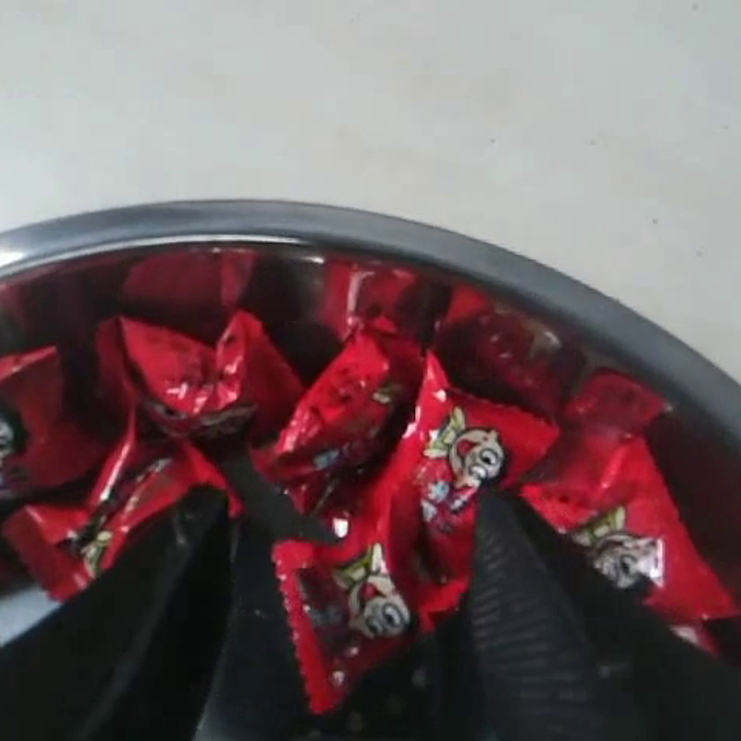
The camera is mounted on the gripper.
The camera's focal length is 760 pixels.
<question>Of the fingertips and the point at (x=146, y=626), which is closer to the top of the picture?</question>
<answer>The fingertips.</answer>
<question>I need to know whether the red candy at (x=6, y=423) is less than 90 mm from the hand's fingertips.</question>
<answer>Yes.</answer>
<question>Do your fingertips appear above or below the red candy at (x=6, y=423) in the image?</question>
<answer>Below.</answer>
